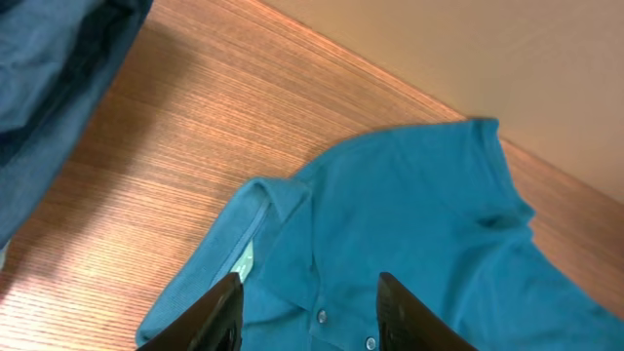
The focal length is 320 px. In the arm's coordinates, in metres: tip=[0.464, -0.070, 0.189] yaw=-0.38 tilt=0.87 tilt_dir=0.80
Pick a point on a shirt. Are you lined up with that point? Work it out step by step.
Shirt: pixel (404, 206)
Going straight down, the gripper lands at: (213, 283)
Error right in the image ≈ 0.207 m
Error up in the image ≈ 0.088 m
Image right, in the arm's axes = (cos(yaw), sin(yaw)) = (cos(-0.38), sin(-0.38)) = (0.929, -0.371)
Image up, in the arm's axes = (-sin(yaw), cos(yaw)) = (0.371, 0.929)
Move = error right × image right + error up × image up = 0.207 × (0.929, -0.371) + 0.088 × (0.371, 0.929) = (0.225, 0.005) m
New position = tip + move = (0.464, -0.070) + (0.225, 0.005) = (0.689, -0.065) m
Distance to move = √(0.225² + 0.005²) = 0.225 m
Lined up (within 0.02 m)? 0.225 ≥ 0.02, so no
